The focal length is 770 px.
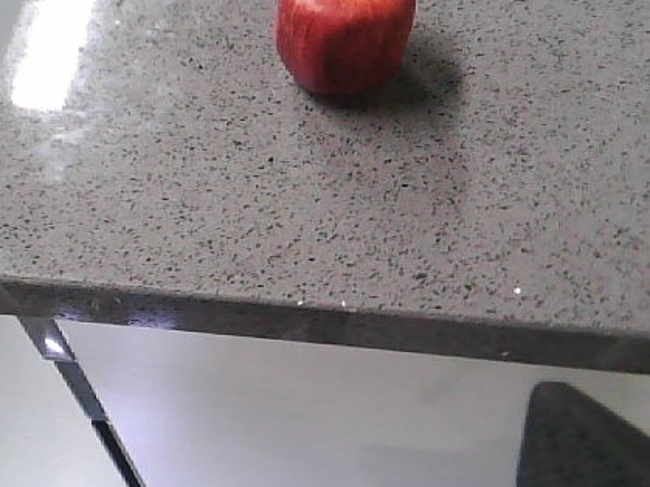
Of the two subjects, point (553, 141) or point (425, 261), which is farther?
point (553, 141)

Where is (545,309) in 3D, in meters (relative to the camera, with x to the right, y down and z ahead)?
(0.092, 0.028, 0.330)

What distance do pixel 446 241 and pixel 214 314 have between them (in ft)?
0.352

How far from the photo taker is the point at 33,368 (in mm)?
1192

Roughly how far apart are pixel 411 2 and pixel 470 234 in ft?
0.350

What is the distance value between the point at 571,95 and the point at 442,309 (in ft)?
0.465

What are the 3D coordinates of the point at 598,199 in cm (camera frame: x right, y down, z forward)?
(12.4, -2.0, 36.1)

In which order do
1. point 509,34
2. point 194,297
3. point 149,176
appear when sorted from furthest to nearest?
point 509,34 > point 149,176 > point 194,297

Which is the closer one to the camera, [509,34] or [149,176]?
[149,176]

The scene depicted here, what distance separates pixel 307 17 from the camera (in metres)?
0.333

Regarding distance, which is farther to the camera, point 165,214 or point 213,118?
point 213,118

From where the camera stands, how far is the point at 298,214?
1.138 ft

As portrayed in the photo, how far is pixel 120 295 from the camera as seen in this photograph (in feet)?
1.081

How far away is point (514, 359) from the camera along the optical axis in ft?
1.166

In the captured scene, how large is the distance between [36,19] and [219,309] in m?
0.198

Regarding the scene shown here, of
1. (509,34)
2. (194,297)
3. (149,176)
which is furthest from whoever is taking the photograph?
(509,34)

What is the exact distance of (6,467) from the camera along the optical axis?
1.103m

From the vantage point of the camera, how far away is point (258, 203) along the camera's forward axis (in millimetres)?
348

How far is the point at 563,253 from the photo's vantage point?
1.129 feet

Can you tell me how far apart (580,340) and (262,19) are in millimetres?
228

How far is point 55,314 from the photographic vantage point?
1.149ft

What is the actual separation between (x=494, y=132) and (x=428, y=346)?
109 mm

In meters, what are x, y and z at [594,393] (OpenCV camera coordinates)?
(0.128, 0.072, 0.380)
